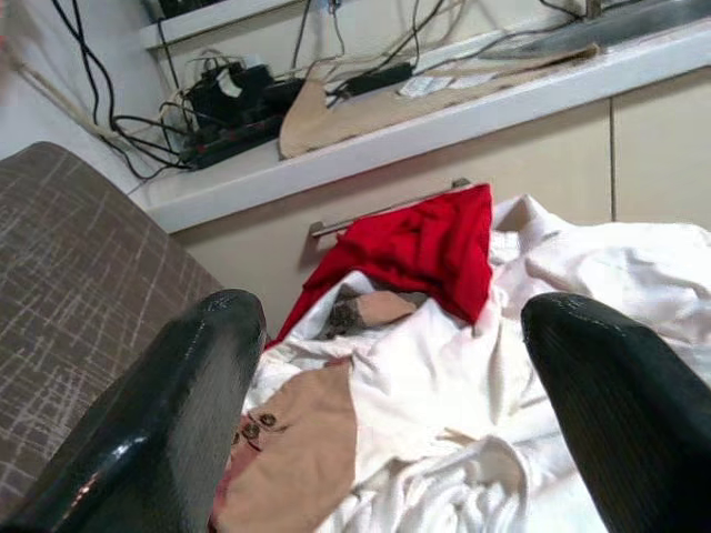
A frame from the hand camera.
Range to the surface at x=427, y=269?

That's 0.384 m.

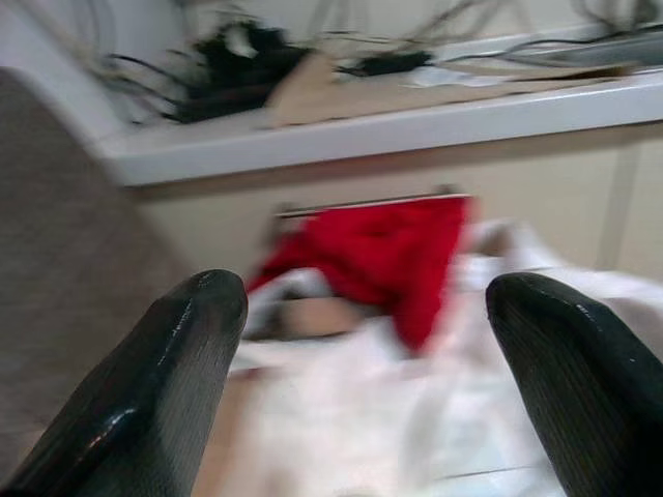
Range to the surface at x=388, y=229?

That's 0.349 m.

